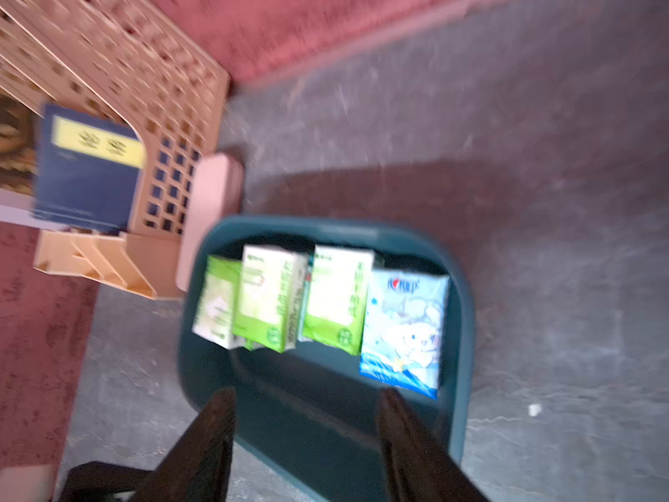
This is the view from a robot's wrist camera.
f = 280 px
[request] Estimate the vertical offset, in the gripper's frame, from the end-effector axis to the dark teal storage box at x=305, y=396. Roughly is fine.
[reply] down 14 cm
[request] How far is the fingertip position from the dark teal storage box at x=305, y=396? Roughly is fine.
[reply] 18 cm
